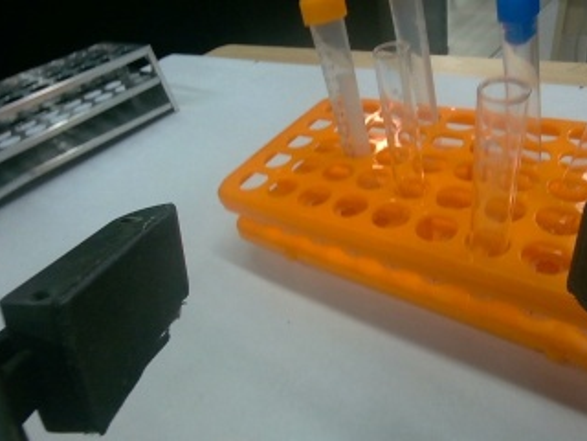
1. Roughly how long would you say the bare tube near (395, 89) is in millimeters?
71 millimetres
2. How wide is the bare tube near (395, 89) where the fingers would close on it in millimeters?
15 millimetres
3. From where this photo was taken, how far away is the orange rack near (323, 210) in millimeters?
196 millimetres
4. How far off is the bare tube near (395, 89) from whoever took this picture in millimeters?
173 millimetres
